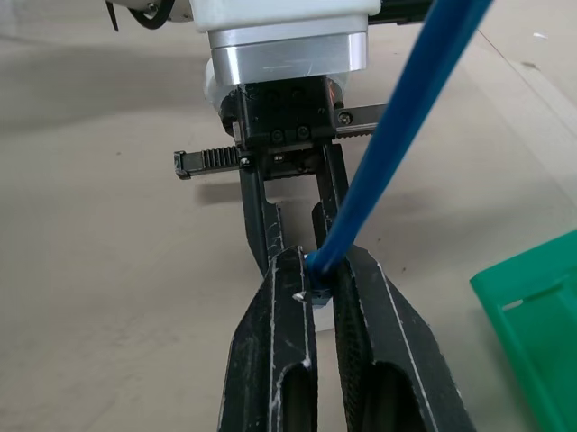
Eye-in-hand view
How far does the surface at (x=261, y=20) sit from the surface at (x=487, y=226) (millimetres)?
About 163 mm
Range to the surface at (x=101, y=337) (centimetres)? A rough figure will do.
About 15 cm
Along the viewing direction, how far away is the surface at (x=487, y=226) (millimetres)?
About 195 mm
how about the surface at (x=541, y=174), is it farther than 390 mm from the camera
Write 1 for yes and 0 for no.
0
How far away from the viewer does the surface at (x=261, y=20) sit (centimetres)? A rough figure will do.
About 10 cm
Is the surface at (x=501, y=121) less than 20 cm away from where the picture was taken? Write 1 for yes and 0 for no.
0
